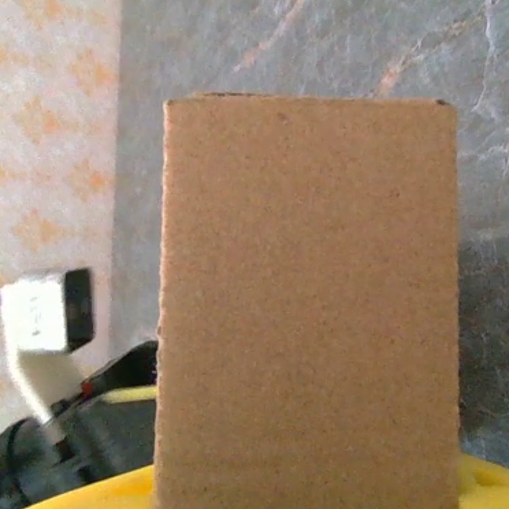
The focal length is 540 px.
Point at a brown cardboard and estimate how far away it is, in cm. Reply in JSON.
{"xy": [307, 424], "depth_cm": 7.2}
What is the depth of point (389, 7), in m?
0.270
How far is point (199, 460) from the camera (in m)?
0.071
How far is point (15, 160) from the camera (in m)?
0.677
